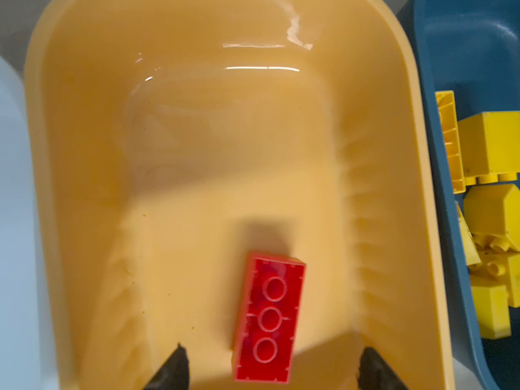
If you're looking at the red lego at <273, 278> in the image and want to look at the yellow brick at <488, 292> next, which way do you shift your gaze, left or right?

Right.

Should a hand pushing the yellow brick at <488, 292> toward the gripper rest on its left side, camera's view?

No.

